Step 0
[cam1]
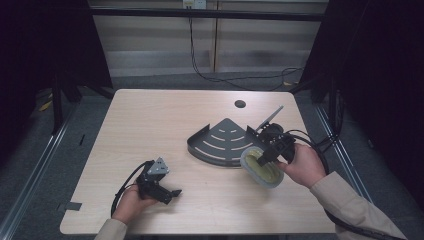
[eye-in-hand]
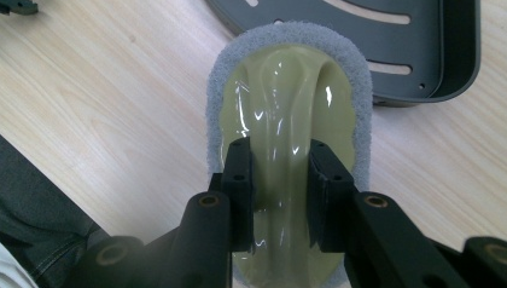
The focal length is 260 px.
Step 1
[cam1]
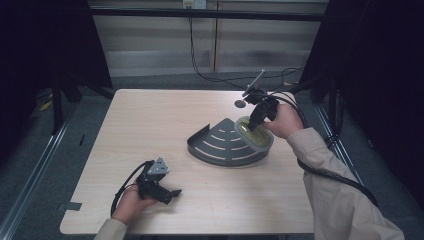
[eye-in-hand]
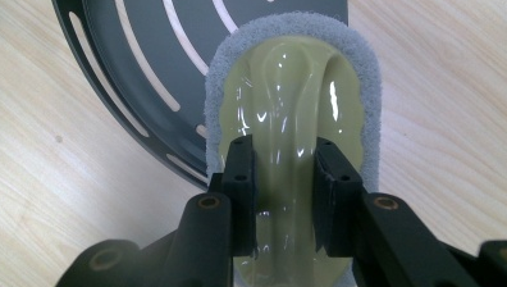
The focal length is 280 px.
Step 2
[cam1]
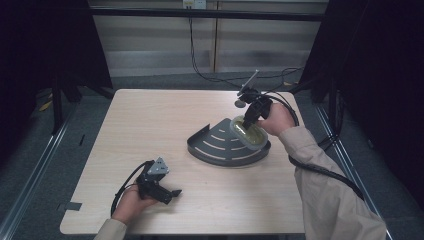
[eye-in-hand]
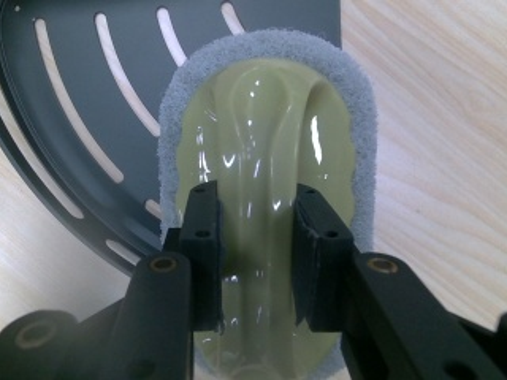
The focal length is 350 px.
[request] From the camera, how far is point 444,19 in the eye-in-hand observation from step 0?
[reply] 20.3 cm.
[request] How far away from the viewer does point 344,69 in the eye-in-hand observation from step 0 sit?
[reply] 10.8 cm.
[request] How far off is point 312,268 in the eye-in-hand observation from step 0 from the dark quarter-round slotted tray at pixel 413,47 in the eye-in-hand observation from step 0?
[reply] 19.8 cm.
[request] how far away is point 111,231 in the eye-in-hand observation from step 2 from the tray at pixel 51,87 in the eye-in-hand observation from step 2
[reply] 10.3 cm.
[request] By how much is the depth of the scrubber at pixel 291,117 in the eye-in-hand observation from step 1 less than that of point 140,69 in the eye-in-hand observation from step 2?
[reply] 12.1 cm.
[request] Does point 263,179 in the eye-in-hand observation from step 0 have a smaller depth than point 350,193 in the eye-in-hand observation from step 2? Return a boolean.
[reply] True
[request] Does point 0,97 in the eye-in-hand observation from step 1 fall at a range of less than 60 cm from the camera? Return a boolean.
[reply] True
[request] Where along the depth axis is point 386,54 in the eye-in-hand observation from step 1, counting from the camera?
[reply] 23.0 cm.
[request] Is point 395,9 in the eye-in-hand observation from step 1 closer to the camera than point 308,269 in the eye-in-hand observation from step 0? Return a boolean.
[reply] False
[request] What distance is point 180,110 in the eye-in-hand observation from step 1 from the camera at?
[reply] 24.0 cm.
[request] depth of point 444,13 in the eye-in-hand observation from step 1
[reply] 22.5 cm.
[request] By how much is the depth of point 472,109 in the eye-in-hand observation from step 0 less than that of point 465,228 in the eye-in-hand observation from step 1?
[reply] 3.2 cm.
